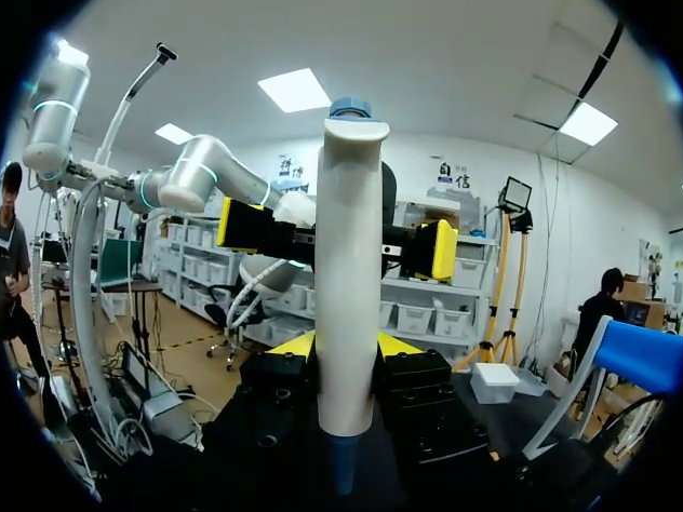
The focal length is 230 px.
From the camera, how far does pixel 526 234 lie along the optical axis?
150.8 centimetres

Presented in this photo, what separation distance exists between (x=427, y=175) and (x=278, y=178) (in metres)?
1.871

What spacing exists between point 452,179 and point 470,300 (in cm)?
127.8

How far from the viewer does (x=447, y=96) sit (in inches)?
60.41

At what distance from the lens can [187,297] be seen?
264.9 centimetres

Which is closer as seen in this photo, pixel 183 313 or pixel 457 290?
pixel 457 290

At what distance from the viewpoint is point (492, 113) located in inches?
60.35

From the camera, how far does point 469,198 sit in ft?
6.811

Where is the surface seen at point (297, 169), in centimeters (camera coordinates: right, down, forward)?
(-56.7, -111.3, 274.5)

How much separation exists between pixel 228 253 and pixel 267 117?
1726mm

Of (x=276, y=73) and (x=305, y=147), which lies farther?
(x=305, y=147)

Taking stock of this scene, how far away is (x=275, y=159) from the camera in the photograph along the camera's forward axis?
288.1 centimetres

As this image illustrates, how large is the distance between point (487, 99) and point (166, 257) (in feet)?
15.501

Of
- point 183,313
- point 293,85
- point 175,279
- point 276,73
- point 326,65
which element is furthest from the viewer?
point 175,279

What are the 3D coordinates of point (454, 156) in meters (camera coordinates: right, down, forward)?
(1.257, -1.112, 2.146)

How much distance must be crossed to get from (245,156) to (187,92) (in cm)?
150.5

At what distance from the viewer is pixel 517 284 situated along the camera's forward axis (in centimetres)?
182.1

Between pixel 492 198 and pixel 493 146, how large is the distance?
67.7 centimetres

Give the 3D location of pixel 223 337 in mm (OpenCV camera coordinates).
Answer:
(-1314, 909, 2173)

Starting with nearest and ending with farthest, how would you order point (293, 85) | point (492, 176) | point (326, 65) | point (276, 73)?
point (326, 65) < point (276, 73) < point (293, 85) < point (492, 176)

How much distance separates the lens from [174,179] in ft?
1.275

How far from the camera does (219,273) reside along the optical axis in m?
2.380

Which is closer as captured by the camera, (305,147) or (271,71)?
(271,71)
